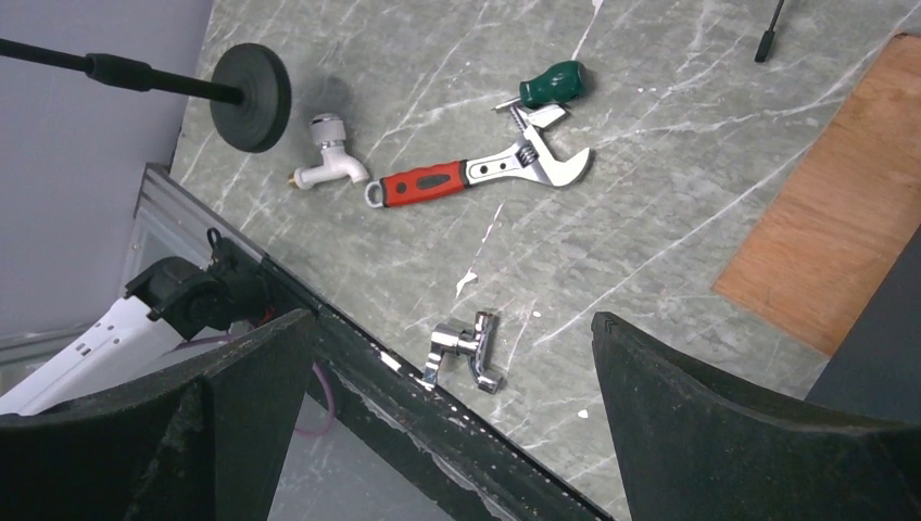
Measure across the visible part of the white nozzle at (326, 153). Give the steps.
Actual span ~ 7.2 cm
Edge pixels: (322, 114), (329, 179)
Span in the image = sqrt((329 - 322)**2 + (179 - 114)**2) = 65 px
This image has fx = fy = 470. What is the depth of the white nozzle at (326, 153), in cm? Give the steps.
Depth = focal length * actual span / span in the image = 470 * 7.2 / 65 = 52.1 cm
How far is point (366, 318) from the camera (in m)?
0.566
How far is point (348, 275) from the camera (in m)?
0.573
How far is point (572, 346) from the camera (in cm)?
45.8
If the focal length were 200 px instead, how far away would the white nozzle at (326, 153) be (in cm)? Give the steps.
Depth = focal length * actual span / span in the image = 200 * 7.2 / 65 = 22.2 cm
